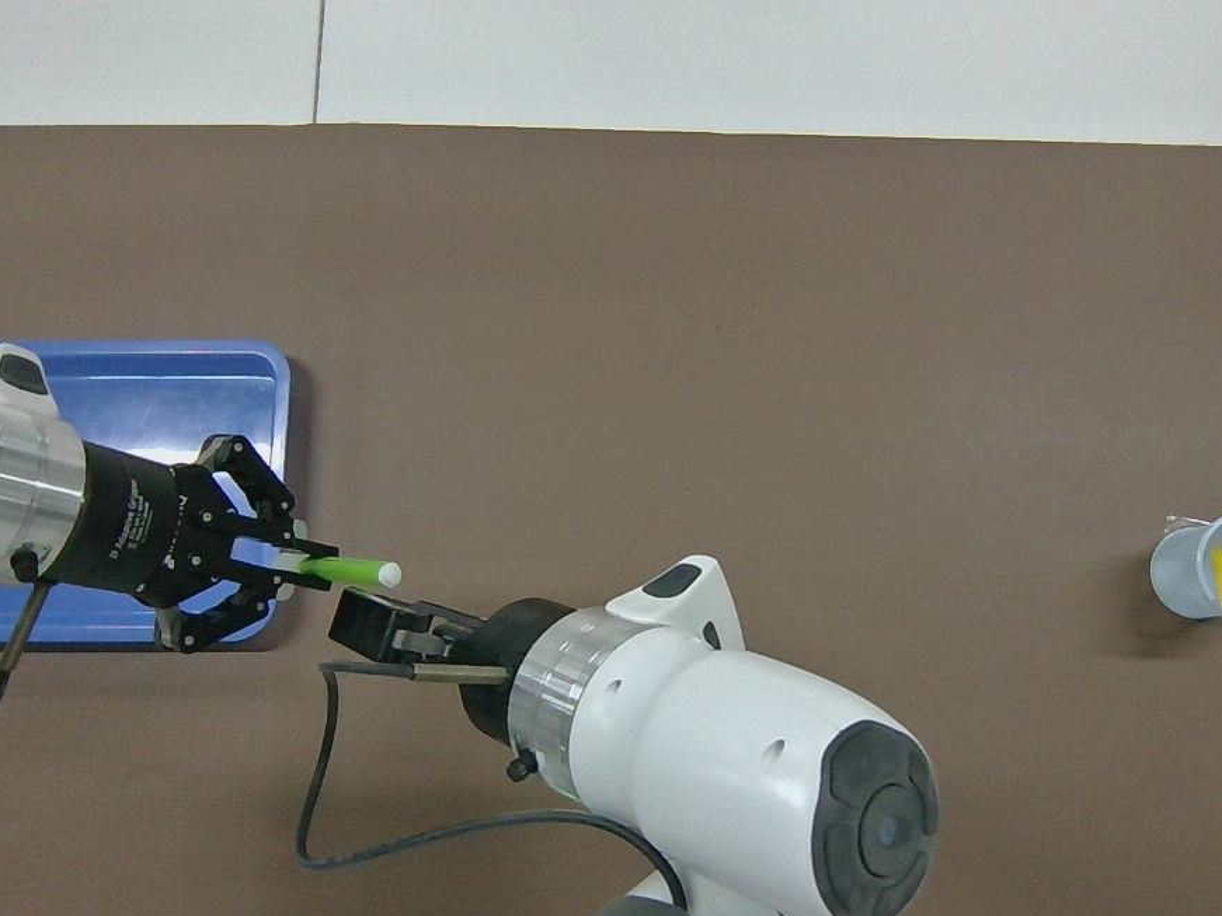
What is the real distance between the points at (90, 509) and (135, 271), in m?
0.515
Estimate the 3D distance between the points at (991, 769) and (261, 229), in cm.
84.2
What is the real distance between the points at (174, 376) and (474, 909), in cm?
55.4
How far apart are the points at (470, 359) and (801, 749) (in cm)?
65.8
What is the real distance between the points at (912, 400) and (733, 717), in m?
0.600
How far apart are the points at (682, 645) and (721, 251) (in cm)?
59.8
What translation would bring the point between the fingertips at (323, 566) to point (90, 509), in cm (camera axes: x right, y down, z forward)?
-5.3, -3.9, -16.2
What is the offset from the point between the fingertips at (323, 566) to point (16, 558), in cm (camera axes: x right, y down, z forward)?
-6.9, -1.6, -19.3
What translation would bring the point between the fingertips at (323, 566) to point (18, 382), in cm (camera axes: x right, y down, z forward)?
-9.3, -10.5, -15.8
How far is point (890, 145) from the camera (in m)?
0.935
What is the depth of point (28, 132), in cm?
92.9
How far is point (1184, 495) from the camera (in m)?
0.889
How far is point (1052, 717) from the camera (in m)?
0.859
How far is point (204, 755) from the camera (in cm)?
84.2
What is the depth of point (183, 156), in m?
0.927
